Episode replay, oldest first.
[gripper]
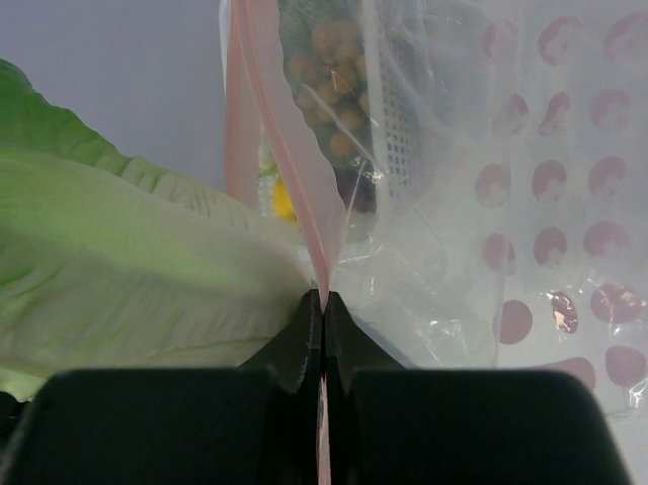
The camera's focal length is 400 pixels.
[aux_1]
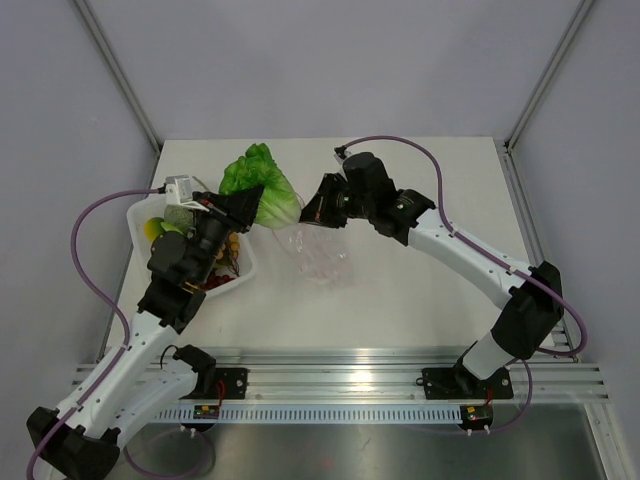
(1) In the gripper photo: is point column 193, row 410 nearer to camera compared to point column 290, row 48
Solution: Yes
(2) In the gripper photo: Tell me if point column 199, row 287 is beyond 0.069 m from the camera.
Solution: Yes
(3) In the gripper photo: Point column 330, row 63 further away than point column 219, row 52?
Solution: No
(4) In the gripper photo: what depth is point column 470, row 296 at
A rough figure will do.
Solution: 0.33 m
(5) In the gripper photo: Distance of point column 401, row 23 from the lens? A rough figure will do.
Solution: 0.33 m
